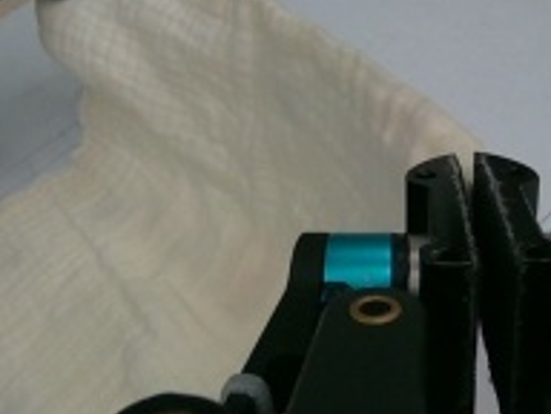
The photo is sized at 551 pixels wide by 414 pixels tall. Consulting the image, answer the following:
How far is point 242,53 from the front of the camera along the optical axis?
0.251 m

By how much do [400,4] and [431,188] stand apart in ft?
0.894

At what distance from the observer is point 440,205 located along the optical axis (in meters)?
0.092

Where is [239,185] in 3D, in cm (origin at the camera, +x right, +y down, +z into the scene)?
(-1.4, -0.9, 27.1)

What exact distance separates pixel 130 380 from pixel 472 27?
22.6 cm

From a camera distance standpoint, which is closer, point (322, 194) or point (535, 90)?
point (322, 194)

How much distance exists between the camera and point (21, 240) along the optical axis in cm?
34.1

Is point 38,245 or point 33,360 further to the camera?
point 38,245

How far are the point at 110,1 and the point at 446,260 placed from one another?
25.5cm

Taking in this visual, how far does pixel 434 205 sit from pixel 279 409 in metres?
0.039

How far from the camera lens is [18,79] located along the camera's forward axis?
1.512 feet

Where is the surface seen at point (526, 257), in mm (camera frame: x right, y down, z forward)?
(31, 6, 74)

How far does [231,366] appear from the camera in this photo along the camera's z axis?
9.35 inches

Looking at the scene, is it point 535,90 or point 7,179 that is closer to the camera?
point 535,90

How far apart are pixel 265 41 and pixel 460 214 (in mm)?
167

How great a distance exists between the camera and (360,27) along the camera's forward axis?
344 mm

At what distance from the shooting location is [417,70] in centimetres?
30.1

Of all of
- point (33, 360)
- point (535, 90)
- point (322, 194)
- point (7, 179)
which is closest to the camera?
point (322, 194)

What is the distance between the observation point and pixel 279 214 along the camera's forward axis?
256 mm

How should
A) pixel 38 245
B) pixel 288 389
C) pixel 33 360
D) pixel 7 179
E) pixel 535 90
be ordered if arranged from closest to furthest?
pixel 288 389, pixel 535 90, pixel 33 360, pixel 38 245, pixel 7 179

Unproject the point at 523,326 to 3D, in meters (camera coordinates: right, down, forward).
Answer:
(0.031, 0.015, 0.075)

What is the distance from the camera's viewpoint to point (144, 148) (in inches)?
12.23

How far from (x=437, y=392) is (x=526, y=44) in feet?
0.810
